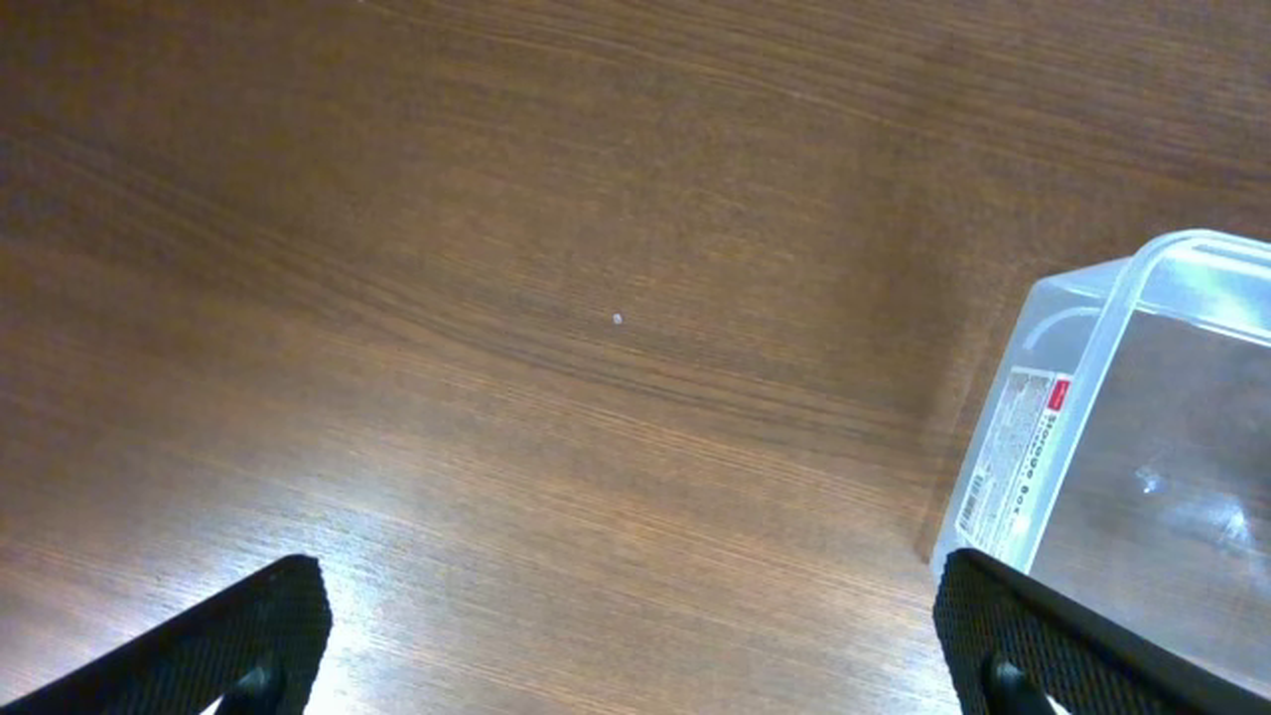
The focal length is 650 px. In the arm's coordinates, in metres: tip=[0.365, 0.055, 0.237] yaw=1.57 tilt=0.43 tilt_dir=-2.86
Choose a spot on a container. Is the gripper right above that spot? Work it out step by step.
Container: at (1115, 487)
Spot straight below the gripper: (694, 402)
Error right in the picture ~ 0.210 m
Error up in the picture ~ -0.039 m
Picture right, in the arm's axes = (cos(yaw), sin(yaw)) = (cos(1.57), sin(1.57)) = (0.001, 1.000)
Picture up, in the arm's axes = (-sin(yaw), cos(yaw)) = (-1.000, 0.001)
Move = error right * picture right + error up * picture up = 0.210 * (0.001, 1.000) + (-0.039) * (-1.000, 0.001) = (0.039, 0.210) m
New position = tip + move = (0.365, 0.055) + (0.039, 0.210) = (0.404, 0.265) m
Distance to move = sqrt(0.039**2 + 0.210**2) = 0.214 m
Lined up (within 0.02 m)? 0.214 >= 0.02, so no
